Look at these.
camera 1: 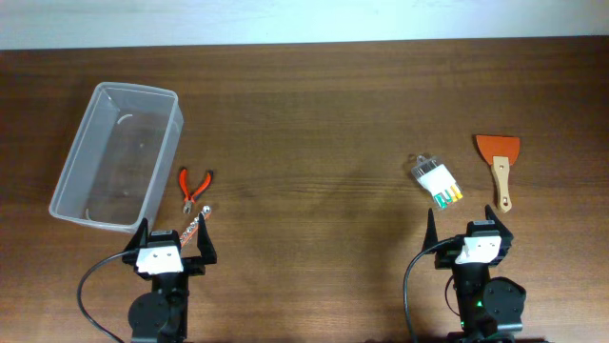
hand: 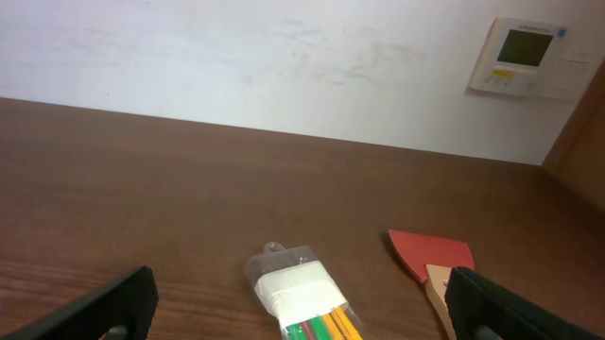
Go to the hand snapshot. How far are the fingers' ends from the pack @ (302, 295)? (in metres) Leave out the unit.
0.177
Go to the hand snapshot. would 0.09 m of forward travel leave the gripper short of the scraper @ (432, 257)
Yes.
